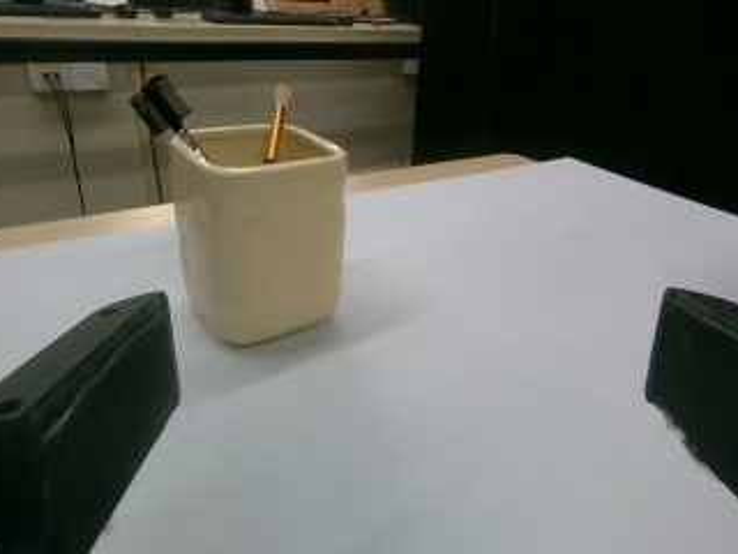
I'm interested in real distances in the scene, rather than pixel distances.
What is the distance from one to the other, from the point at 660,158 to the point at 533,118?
395mm

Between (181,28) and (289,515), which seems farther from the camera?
(181,28)

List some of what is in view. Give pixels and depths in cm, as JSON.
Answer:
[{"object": "cup", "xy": [259, 236], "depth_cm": 25.8}, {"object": "black-headed brush", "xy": [155, 109], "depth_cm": 26.8}]

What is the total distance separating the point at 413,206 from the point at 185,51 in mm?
764

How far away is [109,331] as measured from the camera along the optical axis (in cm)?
7.4

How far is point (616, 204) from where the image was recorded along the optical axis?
0.560m

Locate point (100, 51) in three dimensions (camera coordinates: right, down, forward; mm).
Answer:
(-508, -425, 931)

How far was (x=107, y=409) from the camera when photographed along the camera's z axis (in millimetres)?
69

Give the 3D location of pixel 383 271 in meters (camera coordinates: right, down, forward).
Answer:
(0.011, -0.005, 0.392)

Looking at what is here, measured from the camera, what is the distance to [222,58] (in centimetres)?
107.0

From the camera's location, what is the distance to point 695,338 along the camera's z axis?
77mm

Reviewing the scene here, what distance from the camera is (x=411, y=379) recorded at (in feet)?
0.935

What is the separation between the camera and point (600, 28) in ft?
3.895

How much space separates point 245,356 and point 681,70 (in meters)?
1.150

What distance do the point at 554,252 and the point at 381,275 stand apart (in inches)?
6.50

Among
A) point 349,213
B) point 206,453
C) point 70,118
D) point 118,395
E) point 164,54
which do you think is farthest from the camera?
point 70,118

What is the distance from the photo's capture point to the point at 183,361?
0.283 meters

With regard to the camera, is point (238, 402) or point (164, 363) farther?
point (238, 402)
